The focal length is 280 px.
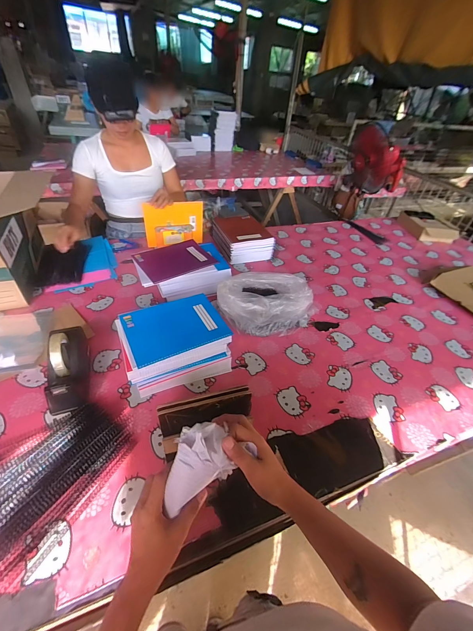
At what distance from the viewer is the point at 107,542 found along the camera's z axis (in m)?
0.510

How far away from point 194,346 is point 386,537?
57.28 inches

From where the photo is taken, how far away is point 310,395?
76.6 cm

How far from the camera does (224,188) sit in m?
2.342

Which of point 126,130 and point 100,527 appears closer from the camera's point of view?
point 100,527

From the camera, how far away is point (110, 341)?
2.828 feet

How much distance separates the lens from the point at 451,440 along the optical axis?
0.722 meters

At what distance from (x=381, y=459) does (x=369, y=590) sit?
0.348 meters

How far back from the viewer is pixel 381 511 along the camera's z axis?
4.698 feet

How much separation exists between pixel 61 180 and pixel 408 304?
2294mm

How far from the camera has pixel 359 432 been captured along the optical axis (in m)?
0.707

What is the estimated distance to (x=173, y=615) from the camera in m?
1.093

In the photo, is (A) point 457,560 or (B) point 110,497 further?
(A) point 457,560

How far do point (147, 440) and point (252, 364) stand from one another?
1.120 ft

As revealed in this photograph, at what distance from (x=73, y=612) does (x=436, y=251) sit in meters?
1.985

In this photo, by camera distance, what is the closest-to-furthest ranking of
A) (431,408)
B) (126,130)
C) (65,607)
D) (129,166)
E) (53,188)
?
(65,607) → (431,408) → (126,130) → (129,166) → (53,188)

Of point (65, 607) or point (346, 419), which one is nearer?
point (65, 607)

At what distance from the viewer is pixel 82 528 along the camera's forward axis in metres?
0.523

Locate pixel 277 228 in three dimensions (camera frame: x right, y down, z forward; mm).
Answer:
(239, -508, 1582)

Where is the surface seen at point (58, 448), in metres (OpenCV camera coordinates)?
(-0.366, 0.273, 0.584)

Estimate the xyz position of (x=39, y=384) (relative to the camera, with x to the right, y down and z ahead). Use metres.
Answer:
(-0.515, 0.178, 0.736)

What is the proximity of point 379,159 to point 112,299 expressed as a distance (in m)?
2.017

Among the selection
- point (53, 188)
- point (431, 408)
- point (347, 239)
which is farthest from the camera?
point (53, 188)
